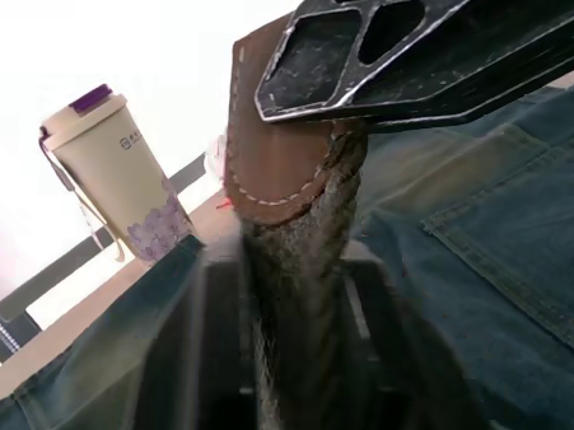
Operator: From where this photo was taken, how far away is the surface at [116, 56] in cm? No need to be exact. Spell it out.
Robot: seventy-five centimetres
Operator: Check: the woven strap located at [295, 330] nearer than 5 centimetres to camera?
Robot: no
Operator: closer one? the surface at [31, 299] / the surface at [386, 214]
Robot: the surface at [386, 214]
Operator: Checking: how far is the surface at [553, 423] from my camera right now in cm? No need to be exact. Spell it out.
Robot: eighteen centimetres
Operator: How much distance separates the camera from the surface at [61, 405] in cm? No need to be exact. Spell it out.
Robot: thirty-five centimetres
